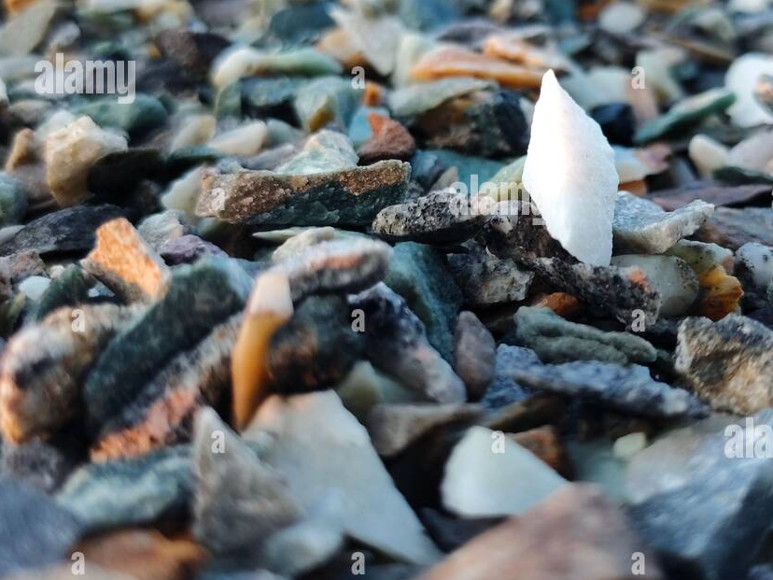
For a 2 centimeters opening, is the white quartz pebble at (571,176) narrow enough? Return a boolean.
True
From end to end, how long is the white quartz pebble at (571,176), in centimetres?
1.9 centimeters
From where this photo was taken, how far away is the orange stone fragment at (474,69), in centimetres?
21.0 centimeters
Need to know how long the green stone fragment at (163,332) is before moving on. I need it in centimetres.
1.8 centimeters
